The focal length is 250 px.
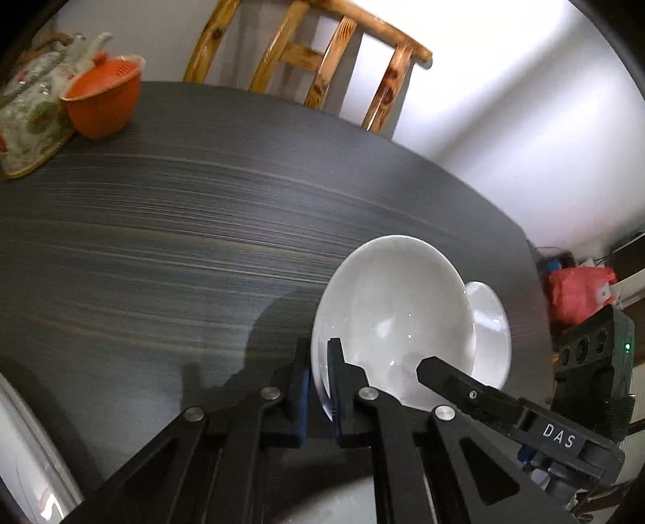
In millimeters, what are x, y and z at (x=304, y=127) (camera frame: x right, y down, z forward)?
(-16, -178, 256)

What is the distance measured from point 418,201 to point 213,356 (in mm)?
296

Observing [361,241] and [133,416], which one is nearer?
[133,416]

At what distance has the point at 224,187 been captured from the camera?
18.6 cm

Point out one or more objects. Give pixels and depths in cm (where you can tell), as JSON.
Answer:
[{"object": "orange cup", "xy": [103, 101]}, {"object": "red bag", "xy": [581, 294]}, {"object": "flowered teapot", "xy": [28, 117]}, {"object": "wooden chair", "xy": [323, 61]}, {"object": "dark table", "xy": [161, 242], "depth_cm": 15.0}, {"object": "small white bowl", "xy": [490, 323], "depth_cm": 22.2}]

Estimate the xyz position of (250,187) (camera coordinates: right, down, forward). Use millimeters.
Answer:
(-58, -78, 196)

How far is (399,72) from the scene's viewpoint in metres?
0.294

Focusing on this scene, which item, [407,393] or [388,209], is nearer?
[407,393]

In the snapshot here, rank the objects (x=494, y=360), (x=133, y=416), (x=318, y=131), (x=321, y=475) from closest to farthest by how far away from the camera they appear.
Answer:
(x=133, y=416) → (x=321, y=475) → (x=494, y=360) → (x=318, y=131)

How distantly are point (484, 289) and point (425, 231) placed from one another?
0.344ft

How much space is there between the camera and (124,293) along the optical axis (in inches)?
5.01

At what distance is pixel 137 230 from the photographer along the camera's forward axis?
0.470 feet

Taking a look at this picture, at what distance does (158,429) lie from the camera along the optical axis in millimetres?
108

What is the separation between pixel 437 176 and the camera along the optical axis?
0.359m

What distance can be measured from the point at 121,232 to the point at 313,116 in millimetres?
262

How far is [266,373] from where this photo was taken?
0.501 feet

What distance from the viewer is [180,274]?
0.490 ft

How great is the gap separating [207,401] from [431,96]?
24.05 inches
